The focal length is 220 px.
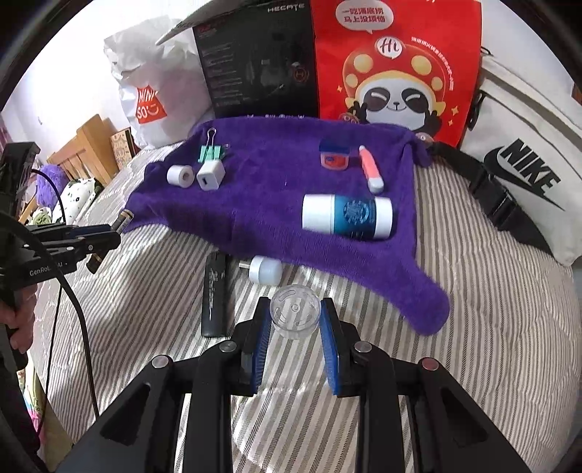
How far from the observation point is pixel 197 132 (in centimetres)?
31.7

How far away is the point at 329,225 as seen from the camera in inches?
7.02

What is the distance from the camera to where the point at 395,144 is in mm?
248

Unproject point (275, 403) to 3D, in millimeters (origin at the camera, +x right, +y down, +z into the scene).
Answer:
(-14, 110, 130)

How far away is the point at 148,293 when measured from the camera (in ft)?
0.63

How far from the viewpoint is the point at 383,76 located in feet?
0.71

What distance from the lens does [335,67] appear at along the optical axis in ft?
0.76

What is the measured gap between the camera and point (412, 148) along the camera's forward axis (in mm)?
237

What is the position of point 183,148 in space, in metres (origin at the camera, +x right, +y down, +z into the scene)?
(-0.178, -0.157, 0.298)

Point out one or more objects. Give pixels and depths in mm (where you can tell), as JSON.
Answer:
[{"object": "clear round cap", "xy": [295, 310]}, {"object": "blue-and-white bottle", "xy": [347, 216], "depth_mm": 174}]

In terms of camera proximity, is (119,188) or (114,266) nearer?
(114,266)

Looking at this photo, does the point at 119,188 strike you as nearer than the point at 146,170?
No

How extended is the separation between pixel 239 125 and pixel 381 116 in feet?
0.73

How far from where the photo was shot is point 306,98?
0.30 m

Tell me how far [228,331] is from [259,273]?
2.12 inches

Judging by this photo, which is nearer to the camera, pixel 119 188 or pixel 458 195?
pixel 458 195

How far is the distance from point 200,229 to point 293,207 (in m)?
0.10

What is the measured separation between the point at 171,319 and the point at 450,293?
0.827 feet
